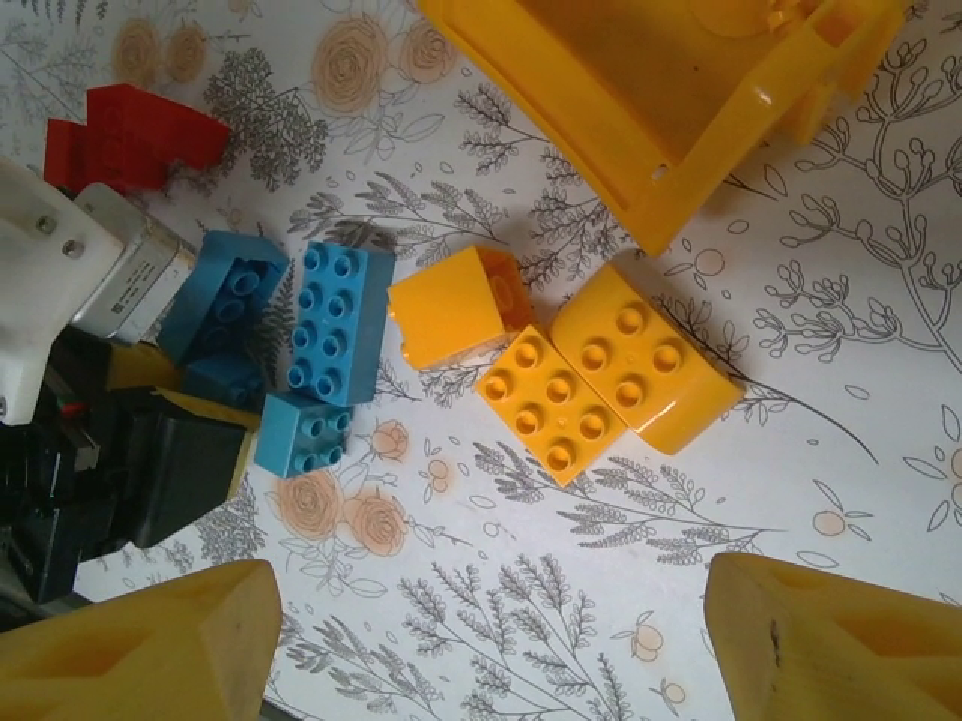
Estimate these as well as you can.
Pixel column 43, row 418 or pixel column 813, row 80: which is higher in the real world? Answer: pixel column 43, row 418
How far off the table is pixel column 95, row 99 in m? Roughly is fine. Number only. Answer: 0.02
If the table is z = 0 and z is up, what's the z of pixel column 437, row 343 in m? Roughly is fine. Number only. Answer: 0.03
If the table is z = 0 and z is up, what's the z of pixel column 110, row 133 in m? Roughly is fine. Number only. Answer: 0.02
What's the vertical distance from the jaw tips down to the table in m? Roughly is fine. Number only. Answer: 0.12
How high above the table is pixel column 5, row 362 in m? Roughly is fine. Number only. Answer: 0.11
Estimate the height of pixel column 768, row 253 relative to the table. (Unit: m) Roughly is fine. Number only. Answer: 0.00
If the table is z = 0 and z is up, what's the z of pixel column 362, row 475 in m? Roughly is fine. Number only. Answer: 0.00
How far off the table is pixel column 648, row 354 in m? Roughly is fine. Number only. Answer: 0.02
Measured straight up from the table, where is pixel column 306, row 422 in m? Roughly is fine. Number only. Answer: 0.03
